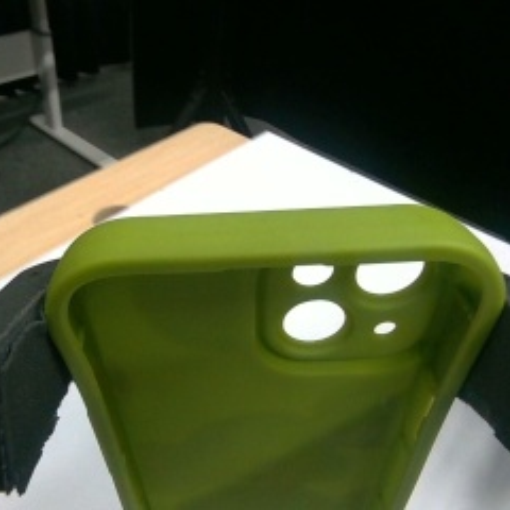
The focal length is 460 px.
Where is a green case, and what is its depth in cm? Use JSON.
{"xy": [251, 419], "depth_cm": 10.4}
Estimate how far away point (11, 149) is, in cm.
172.9
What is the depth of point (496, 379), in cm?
8.1
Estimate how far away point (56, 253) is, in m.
0.40
